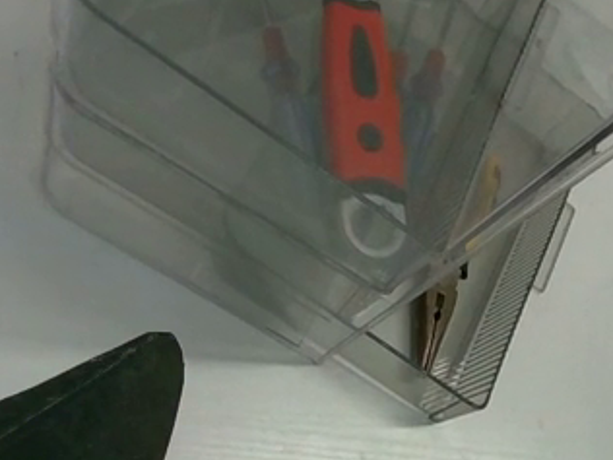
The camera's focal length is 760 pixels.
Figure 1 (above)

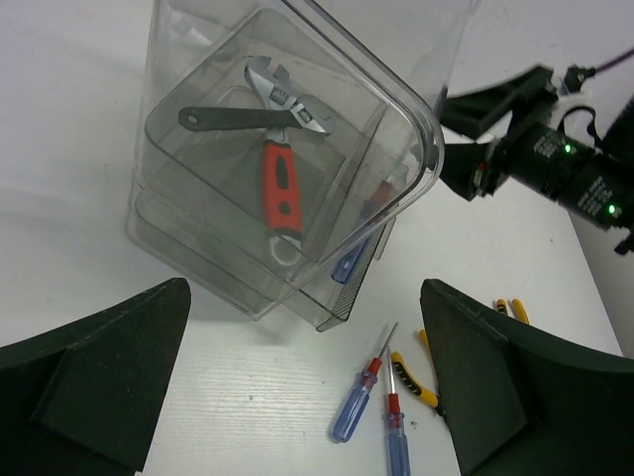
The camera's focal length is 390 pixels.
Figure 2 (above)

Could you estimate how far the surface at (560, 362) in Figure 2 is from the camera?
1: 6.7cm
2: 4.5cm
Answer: 1: 6.7cm
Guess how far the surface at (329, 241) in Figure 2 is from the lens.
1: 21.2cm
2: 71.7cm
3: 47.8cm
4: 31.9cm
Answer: 4: 31.9cm
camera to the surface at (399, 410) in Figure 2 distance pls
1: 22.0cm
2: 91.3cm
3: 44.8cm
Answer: 3: 44.8cm
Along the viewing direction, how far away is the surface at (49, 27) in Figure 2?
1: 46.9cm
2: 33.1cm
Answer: 1: 46.9cm
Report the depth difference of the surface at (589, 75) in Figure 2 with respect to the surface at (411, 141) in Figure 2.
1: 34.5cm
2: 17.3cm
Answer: 2: 17.3cm
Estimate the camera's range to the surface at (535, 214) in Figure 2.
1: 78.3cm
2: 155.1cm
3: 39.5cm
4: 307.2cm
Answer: 1: 78.3cm
